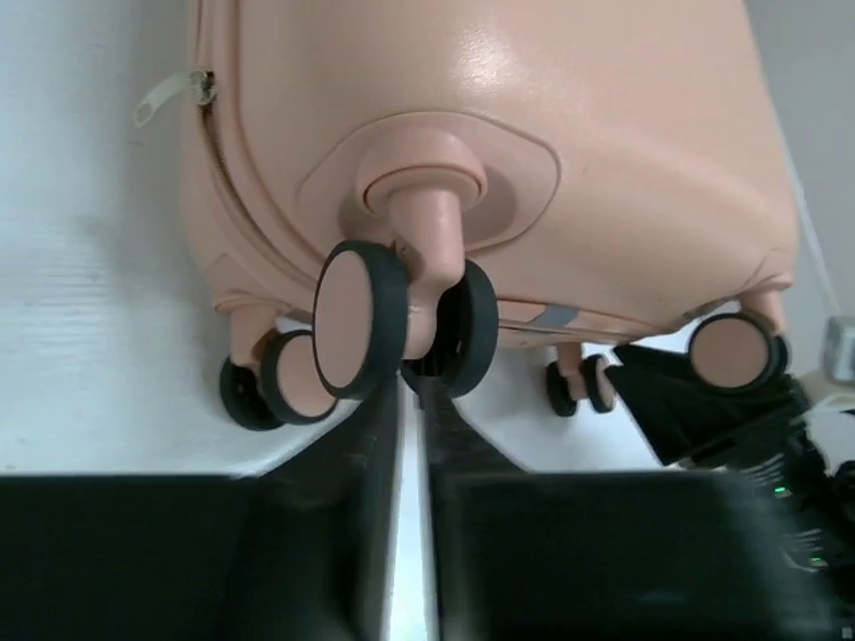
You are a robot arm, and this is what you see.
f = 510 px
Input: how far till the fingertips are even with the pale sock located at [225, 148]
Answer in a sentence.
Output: The camera can't see the pale sock from here.
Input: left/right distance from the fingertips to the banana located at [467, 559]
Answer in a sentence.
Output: No banana in view, so I can't say.
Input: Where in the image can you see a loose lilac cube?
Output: The camera can't see the loose lilac cube from here.
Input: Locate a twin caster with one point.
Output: [361, 321]
